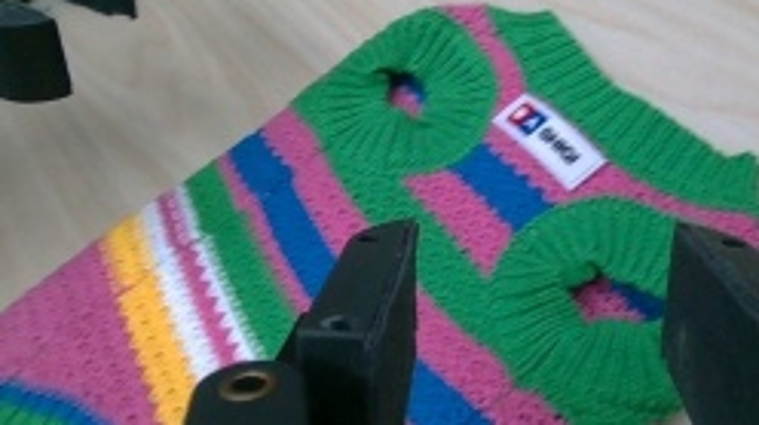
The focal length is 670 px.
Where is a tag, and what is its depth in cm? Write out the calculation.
Position in the image: (543, 133)
Opposite edges: (534, 158), (567, 122)
Size in pixels = √((567 − 534)² + (158 − 122)²) = 49 px
True size ≈ 1.5 cm
Distance = focal length × true size / size in pixels = 670 × 1.5 / 49 = 20.5 cm
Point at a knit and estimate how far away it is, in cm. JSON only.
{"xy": [469, 93], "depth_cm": 21.9}
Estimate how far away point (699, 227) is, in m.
0.100
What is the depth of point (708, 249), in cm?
9.2
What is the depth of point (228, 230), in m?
0.214
